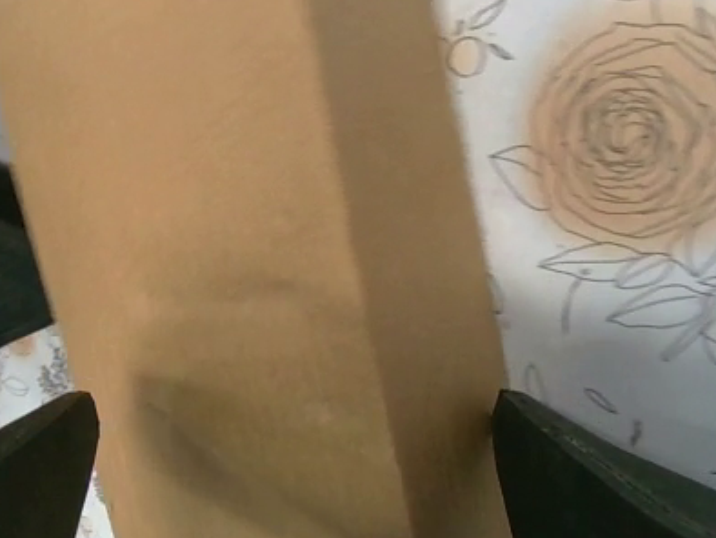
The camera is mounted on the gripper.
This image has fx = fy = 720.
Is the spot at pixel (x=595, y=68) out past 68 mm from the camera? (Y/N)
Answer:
Y
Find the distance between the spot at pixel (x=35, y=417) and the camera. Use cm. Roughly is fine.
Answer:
The spot at pixel (x=35, y=417) sits about 12 cm away.
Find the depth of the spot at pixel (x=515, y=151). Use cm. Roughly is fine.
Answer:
The spot at pixel (x=515, y=151) sits about 15 cm away.
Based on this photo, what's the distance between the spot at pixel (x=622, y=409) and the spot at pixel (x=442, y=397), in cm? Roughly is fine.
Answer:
Close to 4 cm.
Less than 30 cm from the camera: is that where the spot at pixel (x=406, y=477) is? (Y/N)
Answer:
Y
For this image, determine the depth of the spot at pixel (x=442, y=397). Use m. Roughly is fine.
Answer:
Looks like 0.14 m.
